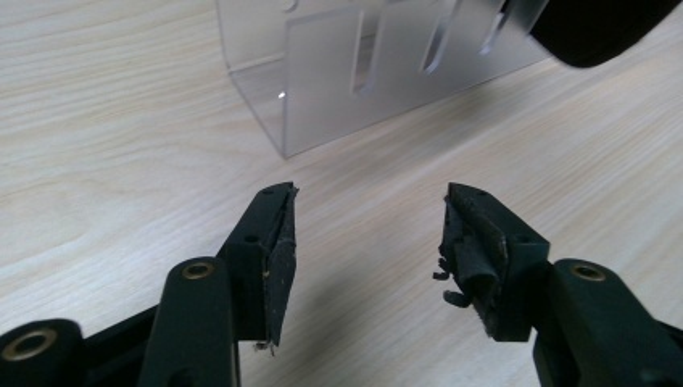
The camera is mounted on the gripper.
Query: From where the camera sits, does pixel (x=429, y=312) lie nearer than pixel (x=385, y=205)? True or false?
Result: True.
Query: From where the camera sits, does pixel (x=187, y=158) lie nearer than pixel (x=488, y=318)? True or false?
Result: False.
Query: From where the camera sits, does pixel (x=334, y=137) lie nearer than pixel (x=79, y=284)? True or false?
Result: False.
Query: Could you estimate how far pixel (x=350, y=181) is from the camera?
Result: Maybe 17 cm.
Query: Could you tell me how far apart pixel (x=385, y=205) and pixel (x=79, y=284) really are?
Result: Close to 12 cm.
